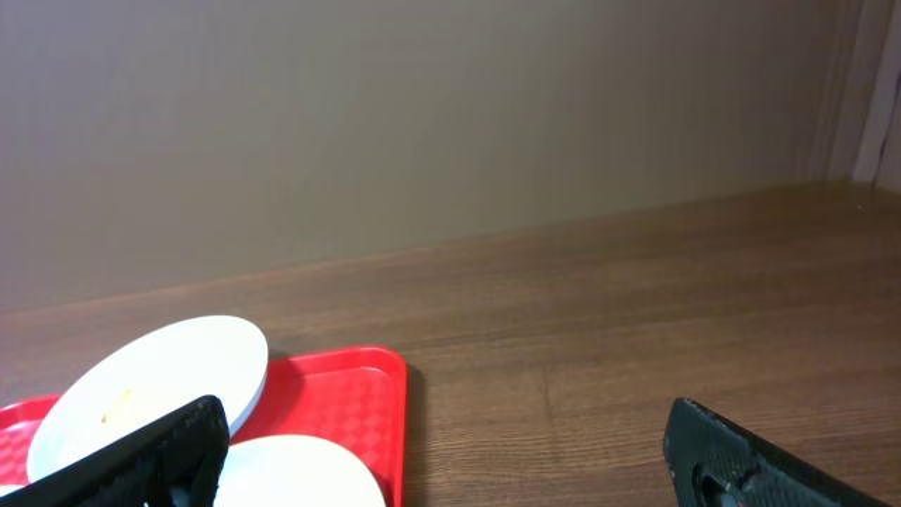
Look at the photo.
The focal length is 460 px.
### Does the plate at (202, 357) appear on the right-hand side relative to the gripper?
nope

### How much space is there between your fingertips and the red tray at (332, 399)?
around 31.2 cm

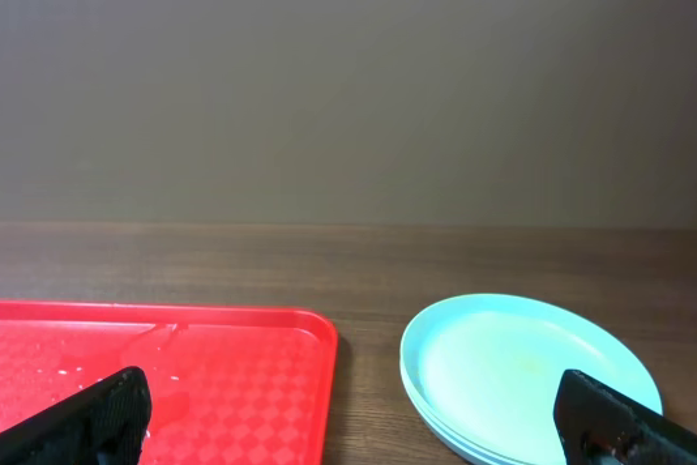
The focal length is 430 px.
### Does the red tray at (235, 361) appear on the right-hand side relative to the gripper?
nope

